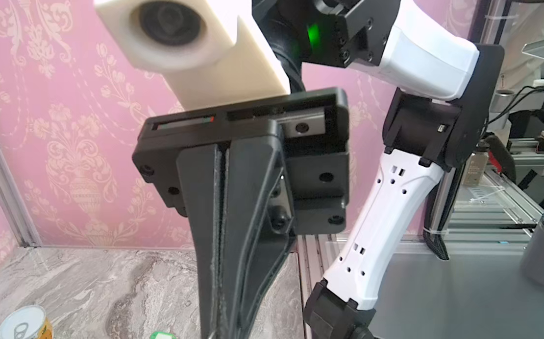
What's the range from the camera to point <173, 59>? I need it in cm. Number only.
10.7
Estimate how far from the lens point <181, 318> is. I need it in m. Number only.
0.587
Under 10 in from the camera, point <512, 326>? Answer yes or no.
No.
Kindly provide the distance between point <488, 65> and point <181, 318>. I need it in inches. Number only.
22.5
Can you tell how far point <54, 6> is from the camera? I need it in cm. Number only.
59.8
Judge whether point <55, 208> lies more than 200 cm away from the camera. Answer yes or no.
No.
